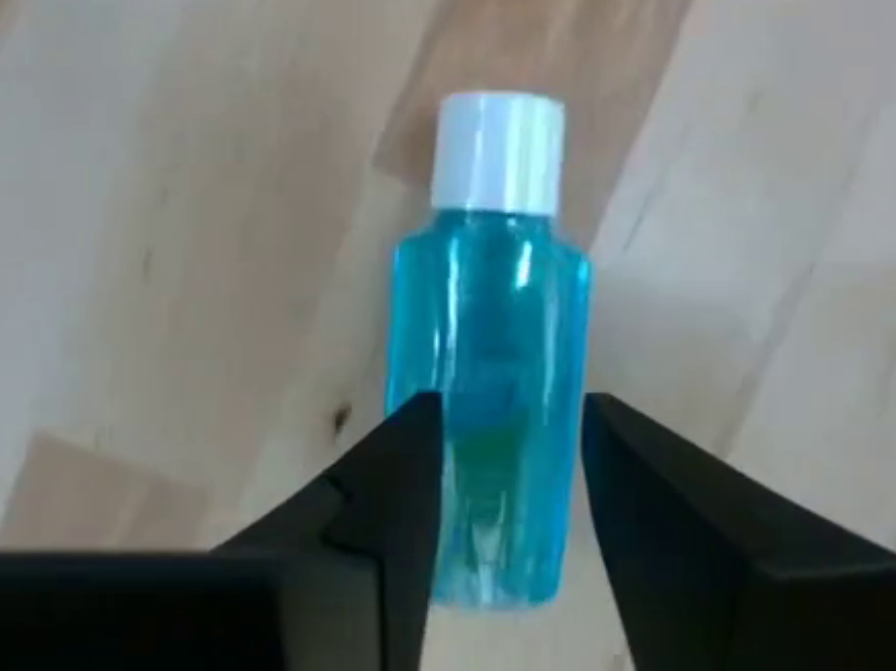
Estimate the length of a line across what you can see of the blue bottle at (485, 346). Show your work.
Real size ≈ 8.7 cm
Edge pixels: (469, 608), (502, 92)
Apparent size = √((502 − 469)² + (608 − 92)²) = 517 px
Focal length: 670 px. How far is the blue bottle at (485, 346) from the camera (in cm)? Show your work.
Distance from the camera = focal length × real size ÷ apparent size = 670 × 8.7 ÷ 517 = 11.3 cm
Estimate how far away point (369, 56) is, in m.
0.129
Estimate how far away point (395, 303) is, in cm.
11.9
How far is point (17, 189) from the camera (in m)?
0.129
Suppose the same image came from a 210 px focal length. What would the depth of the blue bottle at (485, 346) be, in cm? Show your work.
Distance from the camera = focal length × real size ÷ apparent size = 210 × 8.7 ÷ 517 = 3.5 cm
